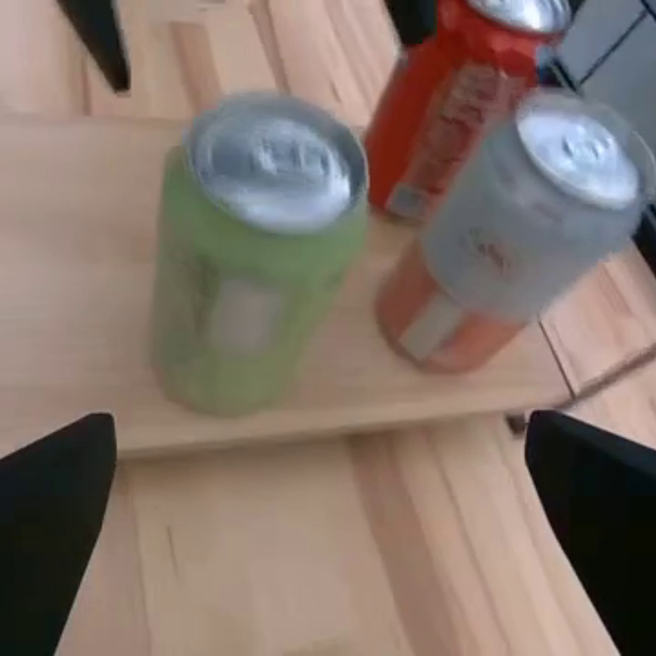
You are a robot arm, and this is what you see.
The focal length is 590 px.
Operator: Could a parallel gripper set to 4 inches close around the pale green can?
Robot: Yep.
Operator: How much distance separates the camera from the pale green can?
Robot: Approximately 7.2 inches.
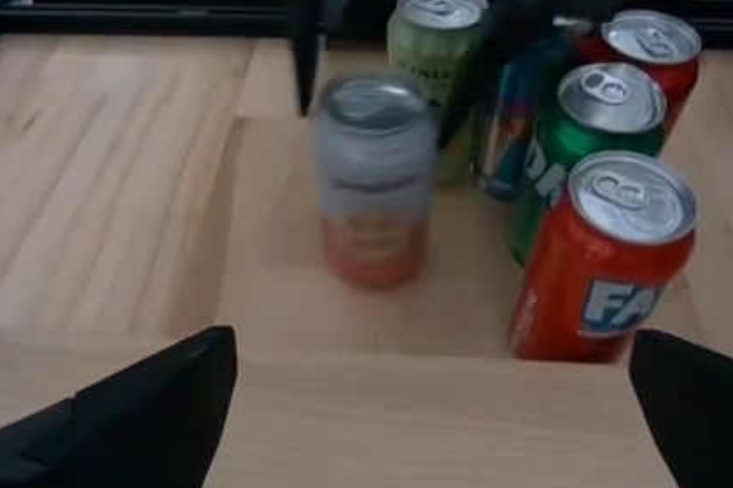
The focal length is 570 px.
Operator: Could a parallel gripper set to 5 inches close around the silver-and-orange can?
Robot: Yep.
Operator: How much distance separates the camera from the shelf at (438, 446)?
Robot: Approximately 10.0 inches.
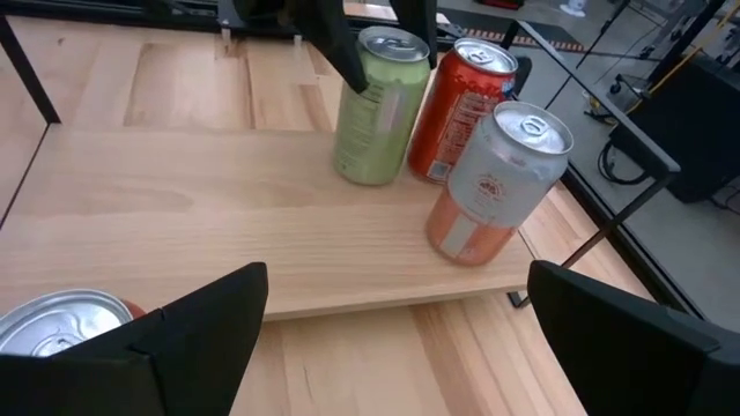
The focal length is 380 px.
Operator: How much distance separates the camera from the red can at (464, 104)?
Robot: Approximately 12.0 inches.
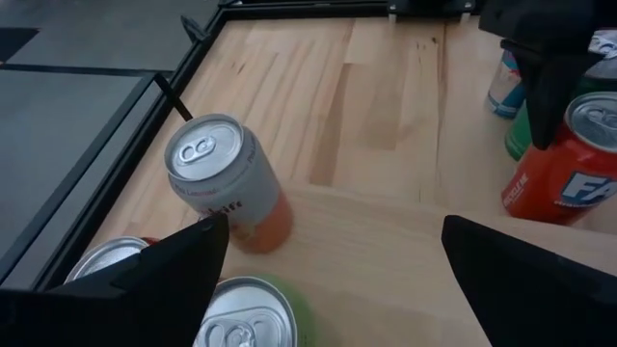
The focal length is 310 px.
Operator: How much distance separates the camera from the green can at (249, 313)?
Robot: Approximately 5.3 inches.
